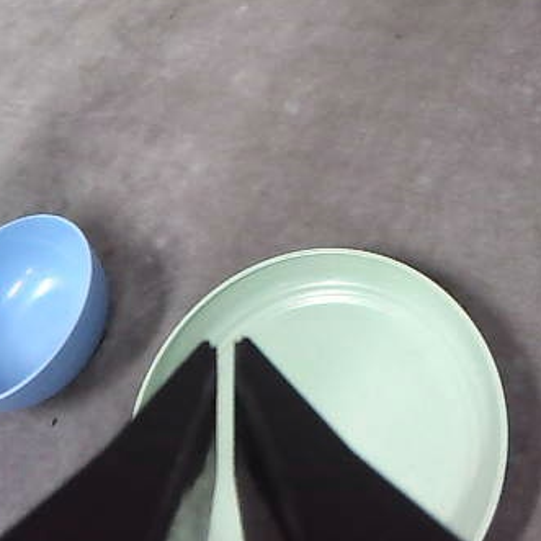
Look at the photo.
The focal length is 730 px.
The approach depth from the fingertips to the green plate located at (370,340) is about 23.6 cm.
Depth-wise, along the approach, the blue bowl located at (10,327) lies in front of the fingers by 34.2 cm.
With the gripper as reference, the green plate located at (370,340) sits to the right.
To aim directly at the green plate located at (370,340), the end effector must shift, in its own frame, down.
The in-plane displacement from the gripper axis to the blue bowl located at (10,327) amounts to 14.8 cm left and 20.6 cm down.
